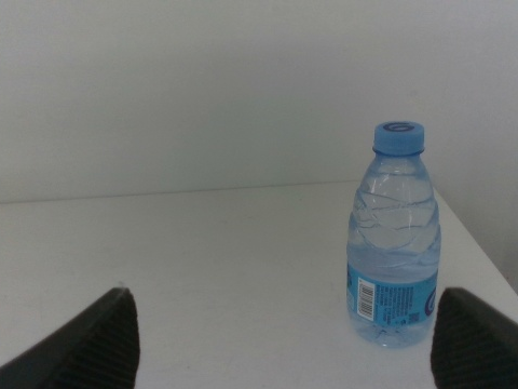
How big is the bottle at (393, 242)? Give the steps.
Actual size ≈ 16.4 cm
Endpoints: (386, 346), (402, 123)
Apparent size = √((402 - 386)² + (346 - 123)²) = 224 px
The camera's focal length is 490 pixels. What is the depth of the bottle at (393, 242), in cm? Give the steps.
Depth = focal length · actual size / apparent size = 490 · 16.4 / 224 = 35.9 cm
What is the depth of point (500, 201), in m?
0.680
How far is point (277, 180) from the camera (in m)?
0.657
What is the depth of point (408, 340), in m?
0.361
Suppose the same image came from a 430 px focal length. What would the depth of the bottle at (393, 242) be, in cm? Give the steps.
Depth = focal length · actual size / apparent size = 430 · 16.4 / 224 = 31.5 cm
